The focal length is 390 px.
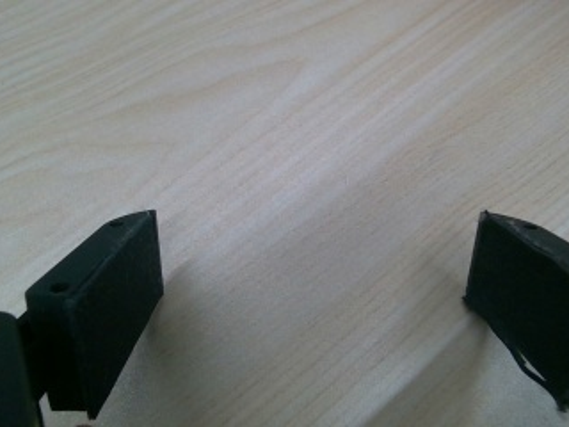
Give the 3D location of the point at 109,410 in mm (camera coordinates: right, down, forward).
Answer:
(-42, 47, 92)

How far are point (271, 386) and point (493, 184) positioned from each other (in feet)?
0.294

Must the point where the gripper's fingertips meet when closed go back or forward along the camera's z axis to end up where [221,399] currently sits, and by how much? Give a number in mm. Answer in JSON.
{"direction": "back", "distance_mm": 20}

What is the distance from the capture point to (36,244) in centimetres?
11.1

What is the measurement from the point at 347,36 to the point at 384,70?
2.2 centimetres

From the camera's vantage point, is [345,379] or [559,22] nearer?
[345,379]

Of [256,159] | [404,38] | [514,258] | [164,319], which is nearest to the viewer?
[514,258]

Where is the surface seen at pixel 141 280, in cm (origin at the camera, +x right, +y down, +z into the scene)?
(-3.0, 1.4, 8.1)

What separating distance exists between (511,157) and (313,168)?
0.064 metres

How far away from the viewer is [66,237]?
11.2 centimetres

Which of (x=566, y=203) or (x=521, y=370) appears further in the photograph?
(x=566, y=203)

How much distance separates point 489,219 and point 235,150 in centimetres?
7.7

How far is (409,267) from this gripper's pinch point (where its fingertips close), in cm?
2.8

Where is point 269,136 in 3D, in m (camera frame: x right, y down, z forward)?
(-0.005, -0.026, 0.129)

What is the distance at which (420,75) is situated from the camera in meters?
0.141

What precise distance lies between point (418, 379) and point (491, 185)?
64mm

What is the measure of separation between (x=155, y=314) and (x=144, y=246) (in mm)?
28

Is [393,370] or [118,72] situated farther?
[118,72]

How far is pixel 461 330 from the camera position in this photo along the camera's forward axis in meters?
0.101

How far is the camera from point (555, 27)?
15.3 cm

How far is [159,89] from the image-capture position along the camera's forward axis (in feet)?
0.453

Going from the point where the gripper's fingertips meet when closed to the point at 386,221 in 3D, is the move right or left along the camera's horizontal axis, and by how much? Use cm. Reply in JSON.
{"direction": "right", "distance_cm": 2.2}

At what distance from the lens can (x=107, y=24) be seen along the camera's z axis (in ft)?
0.508

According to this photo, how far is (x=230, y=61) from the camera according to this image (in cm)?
14.5

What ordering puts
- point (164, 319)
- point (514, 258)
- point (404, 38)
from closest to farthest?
point (514, 258) < point (164, 319) < point (404, 38)

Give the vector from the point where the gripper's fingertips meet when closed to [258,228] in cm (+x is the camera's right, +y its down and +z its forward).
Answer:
(-1.6, -0.3, 0.0)

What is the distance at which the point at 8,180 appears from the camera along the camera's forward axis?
12.1 centimetres
